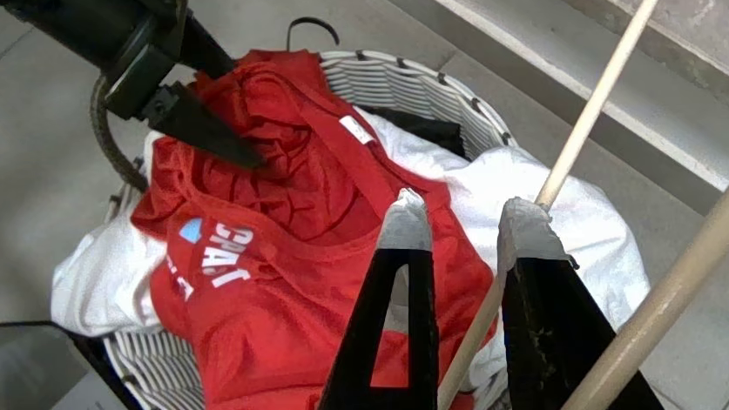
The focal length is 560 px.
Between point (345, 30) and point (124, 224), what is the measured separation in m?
0.540

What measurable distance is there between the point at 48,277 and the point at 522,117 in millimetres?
721

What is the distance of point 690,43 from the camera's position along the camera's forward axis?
52.5cm

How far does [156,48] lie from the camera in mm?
338

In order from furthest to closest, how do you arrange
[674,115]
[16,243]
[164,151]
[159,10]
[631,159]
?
1. [16,243]
2. [631,159]
3. [674,115]
4. [164,151]
5. [159,10]

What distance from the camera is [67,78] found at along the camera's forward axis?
0.956 meters

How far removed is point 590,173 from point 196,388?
57.8 centimetres

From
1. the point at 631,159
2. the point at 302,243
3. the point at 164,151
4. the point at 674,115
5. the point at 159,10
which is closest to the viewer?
the point at 159,10

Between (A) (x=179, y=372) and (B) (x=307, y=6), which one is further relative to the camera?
(B) (x=307, y=6)

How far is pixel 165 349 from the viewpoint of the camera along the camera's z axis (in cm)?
51.9

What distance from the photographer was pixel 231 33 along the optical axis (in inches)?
37.38

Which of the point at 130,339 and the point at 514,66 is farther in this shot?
the point at 514,66

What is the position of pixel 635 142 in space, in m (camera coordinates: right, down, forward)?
(0.355, -0.083, 0.724)

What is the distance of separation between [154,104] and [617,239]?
0.314m

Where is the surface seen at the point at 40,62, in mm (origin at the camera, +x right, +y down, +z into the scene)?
(-517, -228, 976)

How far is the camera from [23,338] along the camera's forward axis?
1.877 ft

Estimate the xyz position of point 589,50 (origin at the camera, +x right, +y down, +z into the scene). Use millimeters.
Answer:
(268, -184, 668)

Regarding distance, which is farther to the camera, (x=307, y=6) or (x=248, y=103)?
(x=307, y=6)

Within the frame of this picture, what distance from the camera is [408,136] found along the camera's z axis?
466 millimetres

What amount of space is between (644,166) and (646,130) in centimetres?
6.9

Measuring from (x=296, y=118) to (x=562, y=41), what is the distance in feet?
1.342

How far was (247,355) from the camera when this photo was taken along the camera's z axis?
0.412m

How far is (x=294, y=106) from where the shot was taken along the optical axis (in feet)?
1.473
